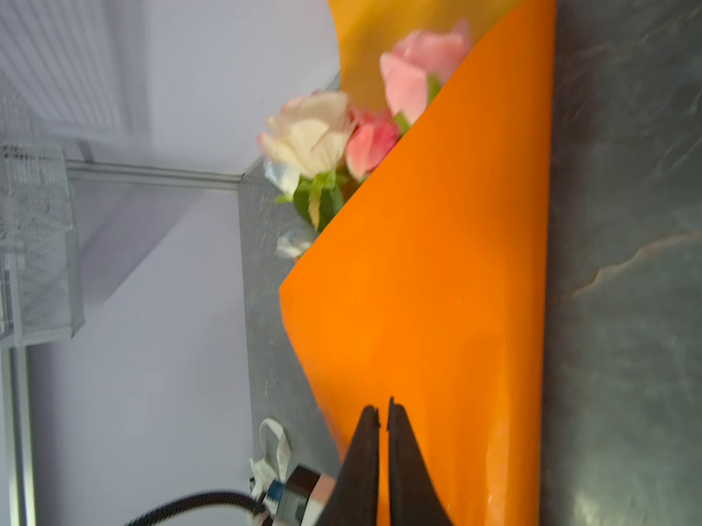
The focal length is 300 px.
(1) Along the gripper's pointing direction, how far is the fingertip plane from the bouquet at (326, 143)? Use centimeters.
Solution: 15.4 centimeters.
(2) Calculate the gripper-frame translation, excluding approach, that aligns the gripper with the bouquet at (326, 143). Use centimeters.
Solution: Left 3.6 centimeters and up 5.9 centimeters.
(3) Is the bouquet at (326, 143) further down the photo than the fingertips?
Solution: No.
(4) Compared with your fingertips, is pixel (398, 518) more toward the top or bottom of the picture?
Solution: Bottom.
